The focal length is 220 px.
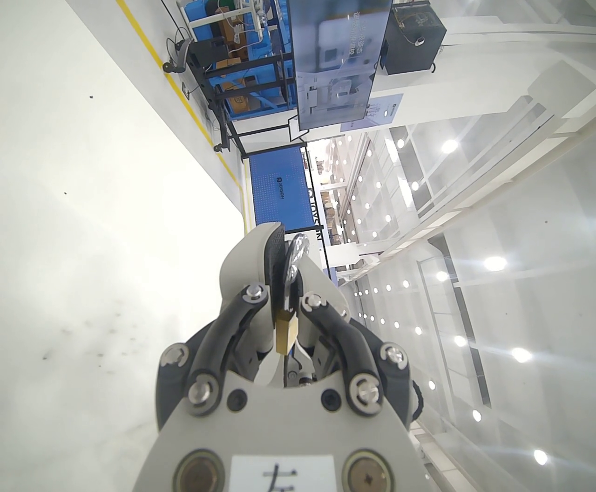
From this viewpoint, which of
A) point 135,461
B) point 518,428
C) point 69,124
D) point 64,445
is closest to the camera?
point 64,445

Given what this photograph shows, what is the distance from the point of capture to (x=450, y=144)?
17.421 feet

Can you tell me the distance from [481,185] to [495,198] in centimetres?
63.5

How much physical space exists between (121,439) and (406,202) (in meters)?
7.44

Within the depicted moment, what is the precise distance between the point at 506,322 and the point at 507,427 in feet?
8.01

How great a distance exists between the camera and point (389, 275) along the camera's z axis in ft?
25.85

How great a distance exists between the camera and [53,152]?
0.583 feet

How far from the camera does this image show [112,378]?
0.692ft

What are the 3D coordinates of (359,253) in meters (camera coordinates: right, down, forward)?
(2.320, 0.239, 7.397)

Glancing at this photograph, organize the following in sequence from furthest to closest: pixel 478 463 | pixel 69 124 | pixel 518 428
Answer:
1. pixel 478 463
2. pixel 518 428
3. pixel 69 124

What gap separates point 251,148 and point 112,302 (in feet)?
12.04

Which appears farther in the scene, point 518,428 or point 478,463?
point 478,463

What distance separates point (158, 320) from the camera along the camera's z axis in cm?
29.1

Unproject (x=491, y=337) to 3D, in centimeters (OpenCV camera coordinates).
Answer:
(494.1, 223.4, 515.1)

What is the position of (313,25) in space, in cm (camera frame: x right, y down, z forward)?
(18.3, -166.7, 159.2)

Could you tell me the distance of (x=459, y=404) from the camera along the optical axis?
5849mm

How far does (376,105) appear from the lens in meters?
2.93

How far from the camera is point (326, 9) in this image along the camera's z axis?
1.49m

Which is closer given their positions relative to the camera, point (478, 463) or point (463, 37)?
point (463, 37)

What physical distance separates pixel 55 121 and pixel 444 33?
378.3cm

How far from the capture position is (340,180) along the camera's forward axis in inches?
299.93

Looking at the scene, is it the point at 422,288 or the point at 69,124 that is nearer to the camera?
the point at 69,124

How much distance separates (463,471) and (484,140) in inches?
322.54
